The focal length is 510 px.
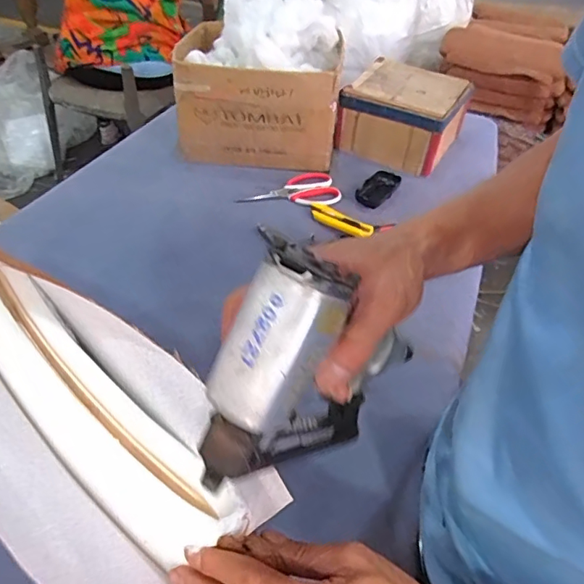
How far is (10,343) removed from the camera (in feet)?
1.40

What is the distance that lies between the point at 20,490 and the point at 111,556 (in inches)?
2.95

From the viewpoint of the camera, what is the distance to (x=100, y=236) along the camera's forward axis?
86.0 centimetres

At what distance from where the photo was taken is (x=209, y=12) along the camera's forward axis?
2.52 metres

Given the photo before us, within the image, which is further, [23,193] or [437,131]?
[23,193]

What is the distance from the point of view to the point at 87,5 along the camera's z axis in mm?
1856

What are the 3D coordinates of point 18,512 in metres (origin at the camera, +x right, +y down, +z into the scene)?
(-0.172, 0.139, 0.322)

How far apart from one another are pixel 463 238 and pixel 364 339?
4.33 inches

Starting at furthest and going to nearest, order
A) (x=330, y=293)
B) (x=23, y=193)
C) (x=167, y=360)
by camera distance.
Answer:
1. (x=23, y=193)
2. (x=167, y=360)
3. (x=330, y=293)

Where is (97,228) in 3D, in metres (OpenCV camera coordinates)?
(-0.332, -0.108, 0.873)

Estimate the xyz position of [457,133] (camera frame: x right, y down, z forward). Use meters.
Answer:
(0.372, -0.356, 1.151)

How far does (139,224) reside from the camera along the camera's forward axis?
35.13 inches

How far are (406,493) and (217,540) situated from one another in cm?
30.3

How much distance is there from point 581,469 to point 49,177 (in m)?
2.60

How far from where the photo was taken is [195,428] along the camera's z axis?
0.36 metres

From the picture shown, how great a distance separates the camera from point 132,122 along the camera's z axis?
210.9 cm

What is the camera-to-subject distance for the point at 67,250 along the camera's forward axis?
0.82m

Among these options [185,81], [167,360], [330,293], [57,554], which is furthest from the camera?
[185,81]

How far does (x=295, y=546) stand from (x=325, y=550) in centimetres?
1.9

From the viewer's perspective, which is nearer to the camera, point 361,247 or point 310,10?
point 361,247

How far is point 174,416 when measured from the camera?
0.37 meters

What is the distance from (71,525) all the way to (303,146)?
0.79 meters

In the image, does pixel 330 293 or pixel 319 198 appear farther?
pixel 319 198
